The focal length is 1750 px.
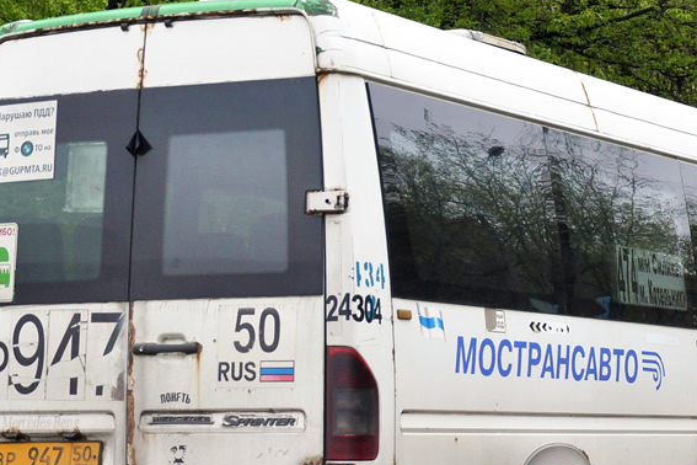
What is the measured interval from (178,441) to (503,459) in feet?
4.77

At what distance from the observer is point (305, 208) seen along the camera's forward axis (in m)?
6.87

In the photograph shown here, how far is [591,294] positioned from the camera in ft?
27.1

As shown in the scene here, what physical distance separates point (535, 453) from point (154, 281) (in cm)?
189

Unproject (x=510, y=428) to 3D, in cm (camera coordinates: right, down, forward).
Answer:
(70, 85, 756)

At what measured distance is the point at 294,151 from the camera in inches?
274

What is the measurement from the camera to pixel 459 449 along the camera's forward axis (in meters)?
7.20

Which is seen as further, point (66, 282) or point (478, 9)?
point (478, 9)

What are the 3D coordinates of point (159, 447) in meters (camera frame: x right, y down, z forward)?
(-0.76, 0.86, 6.99)

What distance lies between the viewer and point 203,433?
6911 millimetres

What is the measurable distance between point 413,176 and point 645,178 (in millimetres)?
2165

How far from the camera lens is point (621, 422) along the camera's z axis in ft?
27.5

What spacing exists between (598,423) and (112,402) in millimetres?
2409

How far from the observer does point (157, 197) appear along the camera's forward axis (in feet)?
23.5

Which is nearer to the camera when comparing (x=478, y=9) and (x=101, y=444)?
(x=101, y=444)

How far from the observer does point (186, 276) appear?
278 inches

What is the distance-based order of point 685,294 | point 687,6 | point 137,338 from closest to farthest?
point 137,338, point 685,294, point 687,6

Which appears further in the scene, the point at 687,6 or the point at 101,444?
the point at 687,6

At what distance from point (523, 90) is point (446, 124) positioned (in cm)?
79

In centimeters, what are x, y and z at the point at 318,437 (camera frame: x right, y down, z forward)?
(-11, 79, 671)

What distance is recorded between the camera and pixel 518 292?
25.4ft

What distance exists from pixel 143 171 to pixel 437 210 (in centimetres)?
123

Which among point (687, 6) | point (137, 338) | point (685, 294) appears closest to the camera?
point (137, 338)
